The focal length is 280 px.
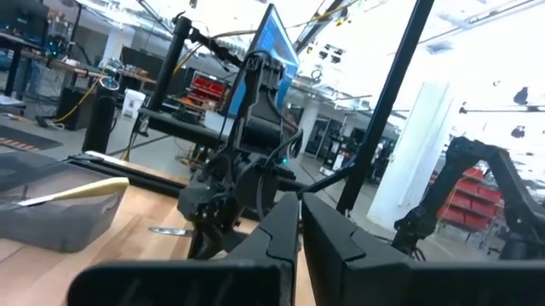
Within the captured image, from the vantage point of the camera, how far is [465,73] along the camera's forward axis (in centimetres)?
452.5

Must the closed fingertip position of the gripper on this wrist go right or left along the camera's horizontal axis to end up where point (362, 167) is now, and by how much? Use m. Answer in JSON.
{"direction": "right", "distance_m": 0.235}

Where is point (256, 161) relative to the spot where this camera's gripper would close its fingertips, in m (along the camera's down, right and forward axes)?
(-0.010, -0.035, 0.274)

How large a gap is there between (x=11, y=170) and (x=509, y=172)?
104.6 cm

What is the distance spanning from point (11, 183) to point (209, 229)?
15.00 inches

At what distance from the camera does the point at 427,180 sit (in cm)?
418.8

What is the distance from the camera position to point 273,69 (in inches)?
20.83

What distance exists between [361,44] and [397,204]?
3.030 m

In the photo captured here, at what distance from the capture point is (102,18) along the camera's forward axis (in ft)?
15.276

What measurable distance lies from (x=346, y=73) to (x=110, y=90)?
455.2cm

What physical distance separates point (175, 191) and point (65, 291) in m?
0.398

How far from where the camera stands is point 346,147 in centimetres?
542.1

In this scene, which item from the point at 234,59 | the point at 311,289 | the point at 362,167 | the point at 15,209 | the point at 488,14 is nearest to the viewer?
the point at 15,209

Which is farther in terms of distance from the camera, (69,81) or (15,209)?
(69,81)

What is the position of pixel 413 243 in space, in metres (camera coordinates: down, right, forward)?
(0.271, 0.427, 0.844)

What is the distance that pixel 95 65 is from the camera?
4548 mm

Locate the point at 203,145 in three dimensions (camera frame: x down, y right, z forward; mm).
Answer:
(-39, -289, 1112)

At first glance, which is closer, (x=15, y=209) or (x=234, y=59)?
(x=15, y=209)

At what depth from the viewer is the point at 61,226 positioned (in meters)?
0.383

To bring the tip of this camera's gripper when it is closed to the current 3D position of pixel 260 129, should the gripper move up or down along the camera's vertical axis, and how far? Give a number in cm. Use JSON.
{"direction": "up", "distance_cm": 6.1}

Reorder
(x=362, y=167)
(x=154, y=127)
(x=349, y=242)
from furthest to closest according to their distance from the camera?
(x=154, y=127) > (x=362, y=167) > (x=349, y=242)

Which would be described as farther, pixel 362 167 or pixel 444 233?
pixel 444 233

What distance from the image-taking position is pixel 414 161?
13.468 ft

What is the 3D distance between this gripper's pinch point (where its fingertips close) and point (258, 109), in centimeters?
37.8

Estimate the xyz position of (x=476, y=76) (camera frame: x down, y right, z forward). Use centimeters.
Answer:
(-129.2, 330.5, 447.6)

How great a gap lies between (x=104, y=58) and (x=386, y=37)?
4.964 metres

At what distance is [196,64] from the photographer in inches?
189.56
